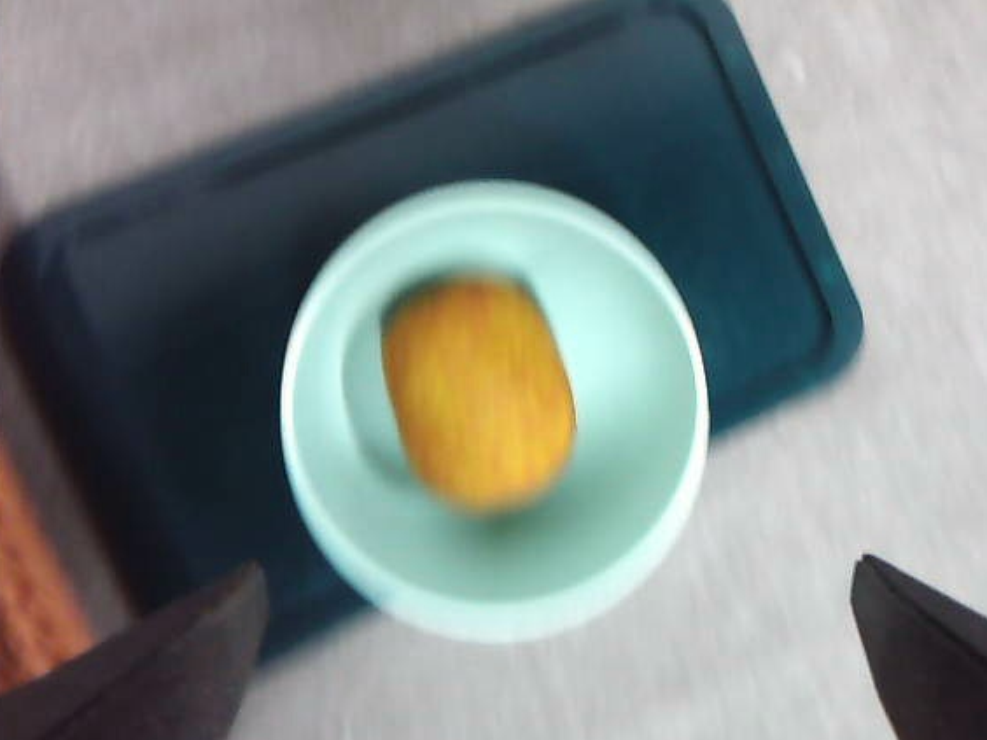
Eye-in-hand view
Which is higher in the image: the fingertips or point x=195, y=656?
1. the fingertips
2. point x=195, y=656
1.
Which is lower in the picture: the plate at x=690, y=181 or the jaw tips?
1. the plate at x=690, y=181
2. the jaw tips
2.
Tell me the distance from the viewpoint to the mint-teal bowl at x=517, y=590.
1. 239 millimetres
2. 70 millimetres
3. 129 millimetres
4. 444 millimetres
1.
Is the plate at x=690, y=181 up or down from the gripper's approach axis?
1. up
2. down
1.
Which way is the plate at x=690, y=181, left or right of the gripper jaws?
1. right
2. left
1.
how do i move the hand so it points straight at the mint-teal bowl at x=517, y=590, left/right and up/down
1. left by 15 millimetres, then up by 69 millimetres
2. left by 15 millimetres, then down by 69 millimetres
2.
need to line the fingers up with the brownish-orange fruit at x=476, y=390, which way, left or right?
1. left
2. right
1.
